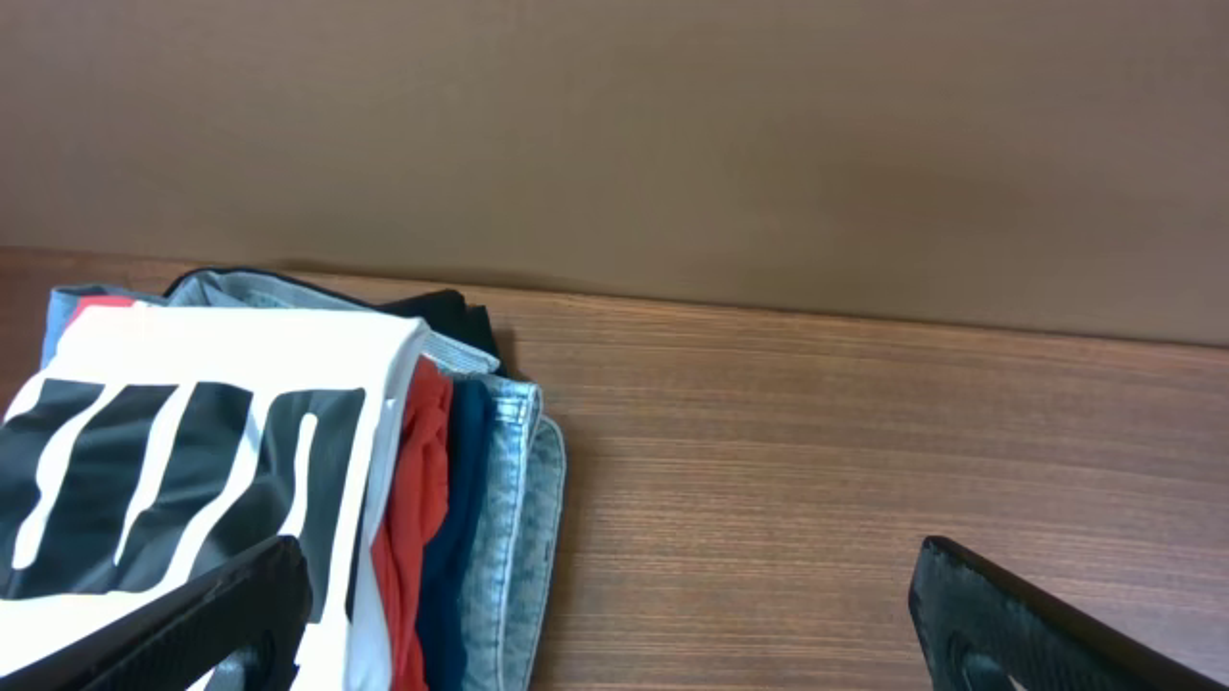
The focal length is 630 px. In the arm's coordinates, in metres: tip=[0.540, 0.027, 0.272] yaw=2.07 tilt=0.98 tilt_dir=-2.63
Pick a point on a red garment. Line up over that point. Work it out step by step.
Red garment: pixel (415, 509)
Going straight down, the gripper lands at: (616, 664)
Gap right in the picture ≈ -0.084 m
Gap up in the picture ≈ 0.051 m
Picture right, in the arm's axes = (cos(yaw), sin(yaw)) = (cos(2.07), sin(2.07)) = (-0.479, 0.878)
Picture up, in the arm's axes = (-sin(yaw), cos(yaw)) = (-0.878, -0.479)
Move = gap right * picture right + gap up * picture up = -0.084 * (-0.479, 0.878) + 0.051 * (-0.878, -0.479) = (-0.005, -0.098) m
Goal = tip + move = (0.540, 0.027) + (-0.005, -0.098) = (0.535, -0.071) m
Distance to move = sqrt((-0.005)^2 + (-0.098)^2) = 0.098 m
Lined up to begin with (within 0.02 m)? 0.098 >= 0.02, so no
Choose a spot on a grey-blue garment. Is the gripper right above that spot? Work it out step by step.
Grey-blue garment: pixel (506, 588)
Going straight down, the gripper lands at: (616, 664)
Gap right in the picture ≈ -0.052 m
Gap up in the picture ≈ 0.028 m
Picture right, in the arm's axes = (cos(yaw), sin(yaw)) = (cos(2.07), sin(2.07)) = (-0.479, 0.878)
Picture up, in the arm's axes = (-sin(yaw), cos(yaw)) = (-0.878, -0.479)
Move = gap right * picture right + gap up * picture up = -0.052 * (-0.479, 0.878) + 0.028 * (-0.878, -0.479) = (0.000, -0.059) m
Goal = tip + move = (0.540, 0.027) + (0.000, -0.059) = (0.540, -0.032) m
Distance to move = sqrt(0.000^2 + (-0.059)^2) = 0.059 m
Lined up (within 0.02 m)? 0.059 >= 0.02, so no
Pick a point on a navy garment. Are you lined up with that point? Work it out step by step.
Navy garment: pixel (471, 415)
Going straight down, the gripper lands at: (616, 664)
Gap right in the picture ≈ -0.070 m
Gap up in the picture ≈ 0.103 m
Picture right, in the arm's axes = (cos(yaw), sin(yaw)) = (cos(2.07), sin(2.07)) = (-0.479, 0.878)
Picture up, in the arm's axes = (-sin(yaw), cos(yaw)) = (-0.878, -0.479)
Move = gap right * picture right + gap up * picture up = -0.070 * (-0.479, 0.878) + 0.103 * (-0.878, -0.479) = (-0.057, -0.111) m
Goal = tip + move = (0.540, 0.027) + (-0.057, -0.111) = (0.483, -0.084) m
Distance to move = sqrt((-0.057)^2 + (-0.111)^2) = 0.125 m
Lined up (within 0.02 m)? 0.125 >= 0.02, so no
